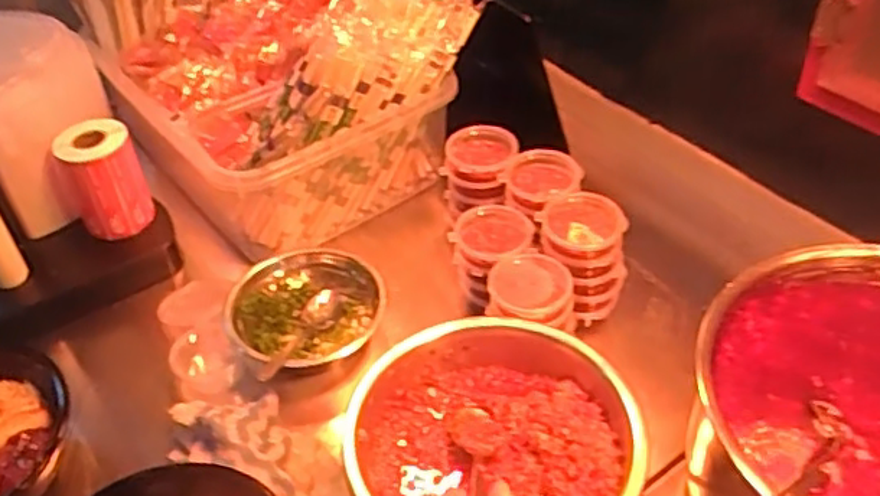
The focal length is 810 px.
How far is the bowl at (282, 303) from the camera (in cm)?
68.9
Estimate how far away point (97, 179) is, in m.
0.718
